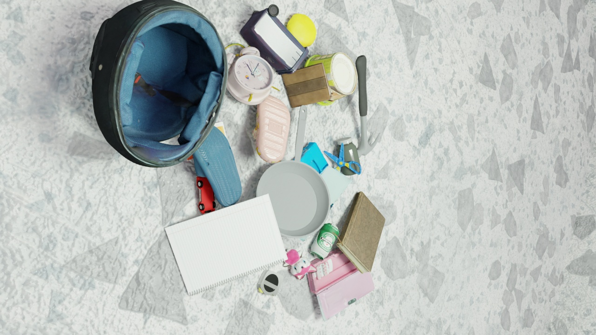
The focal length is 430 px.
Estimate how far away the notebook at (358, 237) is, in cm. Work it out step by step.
Edge pixels: (359, 191), (362, 273)
Actual span ≈ 24.6 cm
Span in pixels = sqrt((362 - 359)^2 + (273 - 191)^2) = 82 px
Distance from the camera = focal length * actual span / span in pixels = 430 * 24.6 / 82 = 129.0 cm
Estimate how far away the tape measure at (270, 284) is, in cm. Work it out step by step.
Edge pixels: (273, 271), (265, 294)
Actual span ≈ 6.4 cm
Span in pixels = sqrt((273 - 265)^2 + (294 - 271)^2) = 24 px
Distance from the camera = focal length * actual span / span in pixels = 430 * 6.4 / 24 = 114.7 cm
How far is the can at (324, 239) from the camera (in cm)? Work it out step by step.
Edge pixels: (334, 226), (316, 257)
Actual span ≈ 10.4 cm
Span in pixels = sqrt((334 - 316)^2 + (257 - 226)^2) = 36 px
Distance from the camera = focal length * actual span / span in pixels = 430 * 10.4 / 36 = 124.2 cm
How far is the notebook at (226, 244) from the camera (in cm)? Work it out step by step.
Edge pixels: (176, 262), (279, 228)
Actual span ≈ 25.4 cm
Span in pixels = sqrt((279 - 176)^2 + (262 - 228)^2) = 108 px
Distance from the camera = focal length * actual span / span in pixels = 430 * 25.4 / 108 = 101.1 cm
